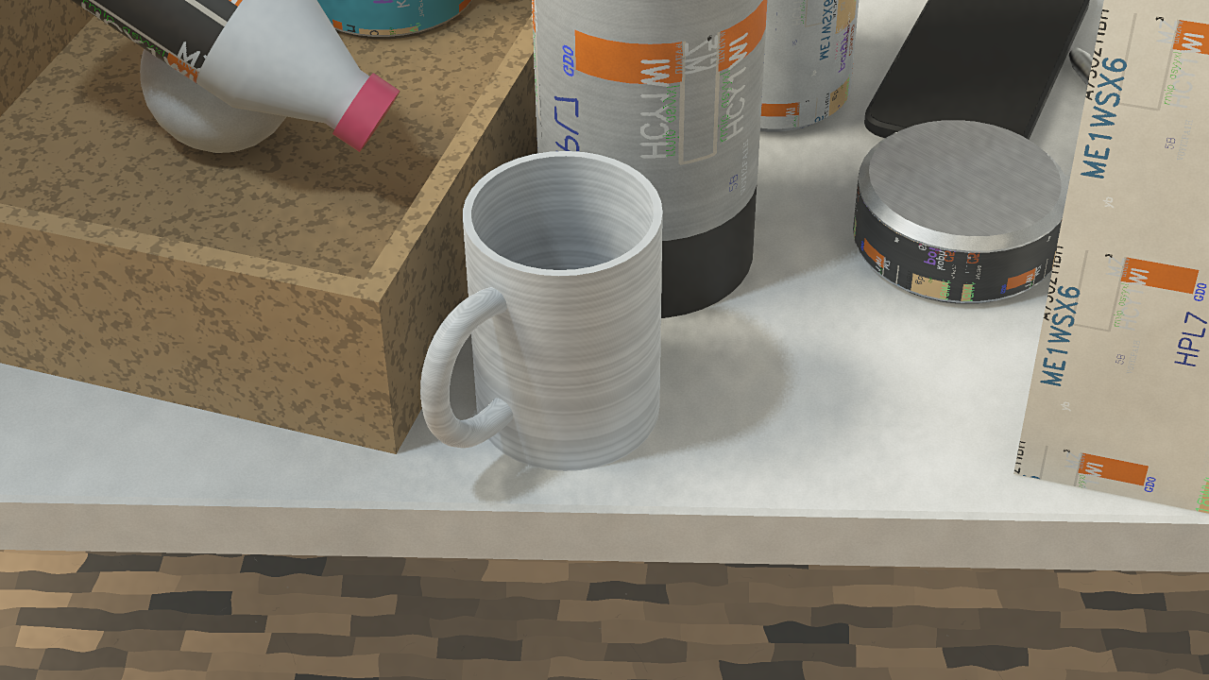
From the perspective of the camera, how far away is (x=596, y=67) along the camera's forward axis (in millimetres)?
703

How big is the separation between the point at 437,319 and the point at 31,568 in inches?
47.59

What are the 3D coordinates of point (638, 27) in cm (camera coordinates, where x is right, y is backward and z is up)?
(1.2, -68.7, 11.0)

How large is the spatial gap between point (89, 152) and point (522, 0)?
0.22 m

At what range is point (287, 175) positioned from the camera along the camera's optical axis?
845 millimetres

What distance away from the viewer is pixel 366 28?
91.5 cm

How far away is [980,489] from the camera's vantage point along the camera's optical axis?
0.71 m

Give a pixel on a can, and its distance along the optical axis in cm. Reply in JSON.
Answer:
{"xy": [959, 212], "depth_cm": 77.1}

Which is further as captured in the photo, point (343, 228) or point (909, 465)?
point (343, 228)

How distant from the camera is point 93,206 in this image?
2.725ft

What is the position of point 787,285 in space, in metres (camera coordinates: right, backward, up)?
(0.074, -0.793, 0.022)

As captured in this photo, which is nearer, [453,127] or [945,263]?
[945,263]

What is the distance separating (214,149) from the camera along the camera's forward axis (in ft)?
2.75

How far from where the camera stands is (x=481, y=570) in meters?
1.82

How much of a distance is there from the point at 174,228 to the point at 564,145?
0.610ft

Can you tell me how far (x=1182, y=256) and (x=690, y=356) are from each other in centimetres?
20.5

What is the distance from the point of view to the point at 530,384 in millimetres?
690
